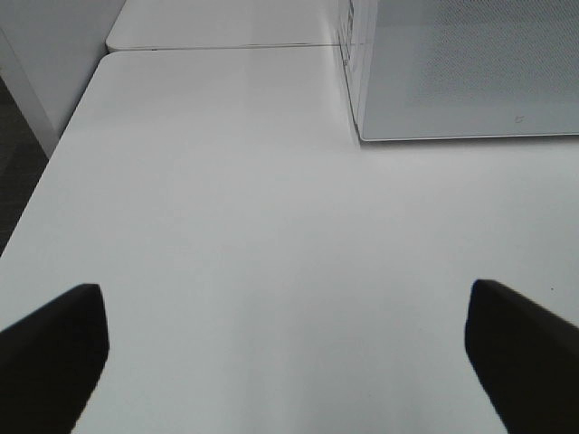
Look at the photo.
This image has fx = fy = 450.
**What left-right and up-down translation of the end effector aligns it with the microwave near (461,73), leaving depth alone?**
You'd go 17.5cm to the right and 3.0cm up.

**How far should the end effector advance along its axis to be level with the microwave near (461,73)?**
Around 34.9cm forward.

